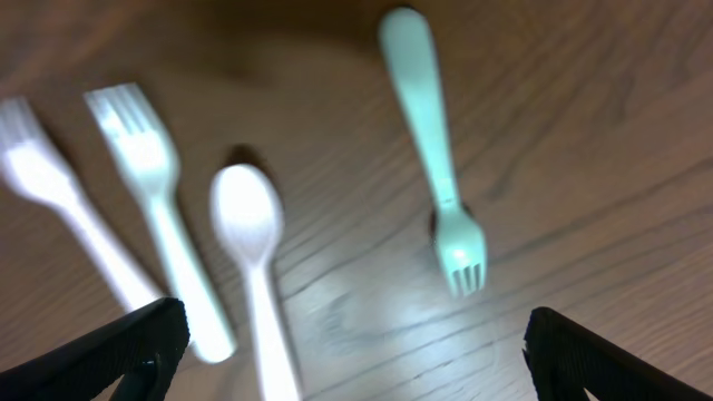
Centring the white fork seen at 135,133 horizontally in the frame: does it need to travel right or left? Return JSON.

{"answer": "right"}

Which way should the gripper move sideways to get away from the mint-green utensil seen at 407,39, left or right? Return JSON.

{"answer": "left"}

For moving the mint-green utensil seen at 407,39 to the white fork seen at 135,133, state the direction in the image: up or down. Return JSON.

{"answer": "down"}

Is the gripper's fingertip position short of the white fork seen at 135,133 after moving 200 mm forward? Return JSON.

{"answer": false}

